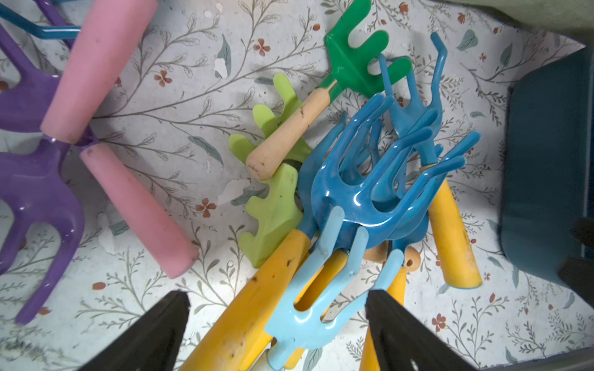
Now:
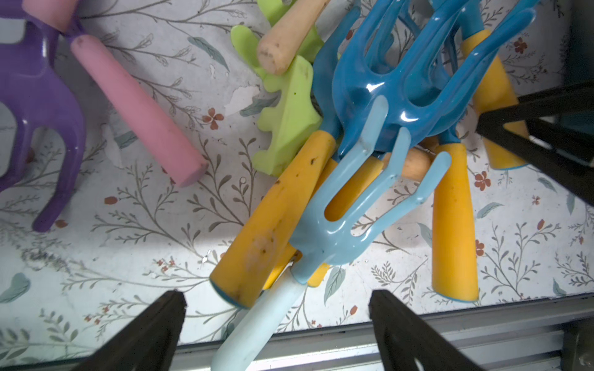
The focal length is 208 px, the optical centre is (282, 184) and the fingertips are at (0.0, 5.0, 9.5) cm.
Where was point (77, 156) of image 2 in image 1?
[72, 249]
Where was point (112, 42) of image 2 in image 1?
[117, 139]
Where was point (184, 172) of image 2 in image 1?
[175, 266]
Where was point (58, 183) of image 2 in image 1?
[47, 273]
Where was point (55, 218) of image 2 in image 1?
[40, 307]
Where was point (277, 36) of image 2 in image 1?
[263, 156]
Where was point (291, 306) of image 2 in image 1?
out of view
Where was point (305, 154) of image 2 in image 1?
[282, 254]
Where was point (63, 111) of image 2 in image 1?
[63, 207]
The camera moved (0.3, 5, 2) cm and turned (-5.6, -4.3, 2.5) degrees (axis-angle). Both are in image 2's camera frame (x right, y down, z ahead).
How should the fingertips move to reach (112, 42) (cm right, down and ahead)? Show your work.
In image 1: (117, 139)
Lens distortion: small
Without the rotation = (117, 139) rotated by (5.6, 4.3, -2.5) degrees = (135, 127)
Parallax in y = 127 - 42 = 85 px
Pixels from centre = 127 - 184 = -57 px
Depth = (focal length * move down - pixels from centre * move ahead) / parallax = (208 * 5 - (-57) * 2) / 85 = (1040 - (-114)) / 85 = 1154 / 85 = 13.6 cm
Right of the camera ~ -11.1 cm
Down from the camera ~ -8.8 cm
From the fingertips = (right, down, depth) - fingertips = (-11.1, -8.8, 13.6) - (0.0, 5.0, 9.5) = (-11.1, -13.8, 4.1) cm
Is that point where the fingertips would close? no
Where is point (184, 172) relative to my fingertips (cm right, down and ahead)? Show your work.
In image 1: (175, 266)
Lens distortion: small
Without the rotation = (175, 266) rotated by (5.6, 4.3, -2.5) degrees = (200, 245)
Parallax in y = 245 - 172 = 73 px
Pixels from centre = 245 - 184 = 61 px
Depth = (focal length * move down - pixels from centre * move ahead) / parallax = (208 * 5 - 61 * 2) / 73 = (1040 - 122) / 73 = 918 / 73 = 12.6 cm
Right of the camera = (x - centre x) * depth / focal length = (184 - 282) * 12.6 / 208 = -5.9 cm
Down from the camera = (y - centre y) * depth / focal length = (172 - 184) * 12.6 / 208 = -0.7 cm
From the fingertips = (right, down, depth) - fingertips = (-5.9, -0.7, 12.6) - (0.0, 5.0, 9.5) = (-5.9, -5.7, 3.1) cm
Is that point where the fingertips would close? no
